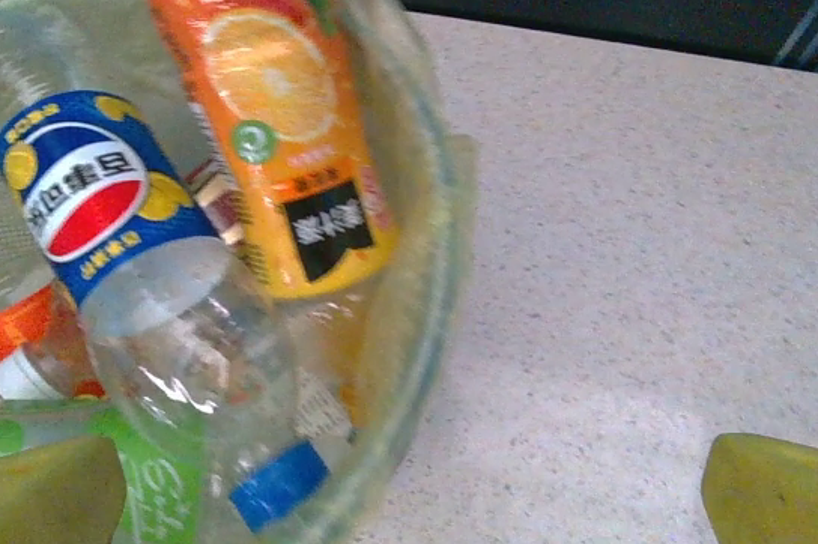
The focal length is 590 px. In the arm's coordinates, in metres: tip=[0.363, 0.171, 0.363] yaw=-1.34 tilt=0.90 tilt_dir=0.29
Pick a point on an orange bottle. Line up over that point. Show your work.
Orange bottle: pixel (281, 105)
Spot straight below the gripper: (444, 508)
Error right in the picture ≈ -0.045 m
Error up in the picture ≈ 0.117 m
Picture right, in the arm's axes = (cos(yaw), sin(yaw)) = (cos(-1.34), sin(-1.34)) = (0.229, -0.973)
Picture up, in the arm's axes = (-sin(yaw), cos(yaw)) = (0.973, 0.229)
Move = error right × picture right + error up × picture up = -0.045 × (0.229, -0.973) + 0.117 × (0.973, 0.229) = (0.104, 0.071) m
New position = tip + move = (0.363, 0.171) + (0.104, 0.071) = (0.467, 0.242) m
Length of the move = √(0.104² + 0.071²) = 0.126 m
Lined up already (within 0.02 m)? 0.126 ≥ 0.02, so no
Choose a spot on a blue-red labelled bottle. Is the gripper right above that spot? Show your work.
Blue-red labelled bottle: pixel (115, 205)
Spot straight below the gripper: (444, 508)
Error right in the picture ≈ -0.106 m
Error up in the picture ≈ 0.091 m
Picture right, in the arm's axes = (cos(yaw), sin(yaw)) = (cos(-1.34), sin(-1.34)) = (0.229, -0.973)
Picture up, in the arm's axes = (-sin(yaw), cos(yaw)) = (0.973, 0.229)
Move = error right × picture right + error up × picture up = -0.106 × (0.229, -0.973) + 0.091 × (0.973, 0.229) = (0.064, 0.124) m
New position = tip + move = (0.363, 0.171) + (0.064, 0.124) = (0.427, 0.295) m
Length of the move = √(0.064² + 0.124²) = 0.140 m
Lined up (within 0.02 m)? 0.140 ≥ 0.02, so no
